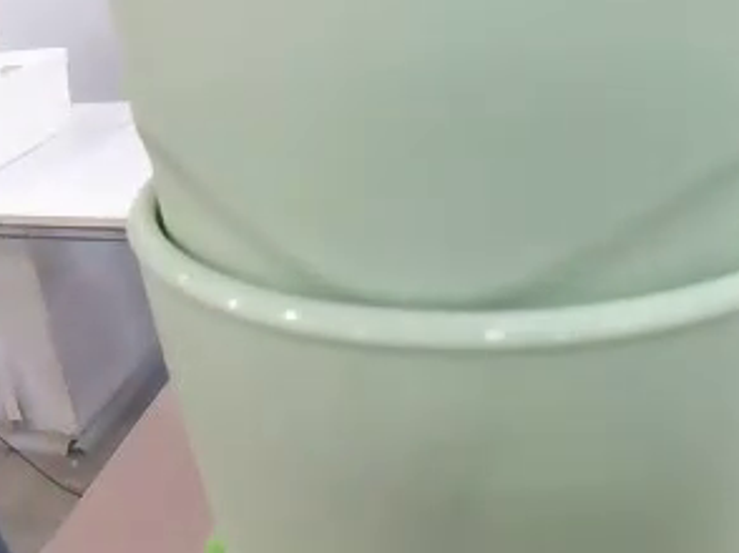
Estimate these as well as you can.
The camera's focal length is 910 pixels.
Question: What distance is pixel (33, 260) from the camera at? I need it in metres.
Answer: 2.093 metres

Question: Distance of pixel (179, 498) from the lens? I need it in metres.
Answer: 0.627 metres

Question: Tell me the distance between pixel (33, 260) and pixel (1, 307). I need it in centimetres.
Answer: 19.5 centimetres

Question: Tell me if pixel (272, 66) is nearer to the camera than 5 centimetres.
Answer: No

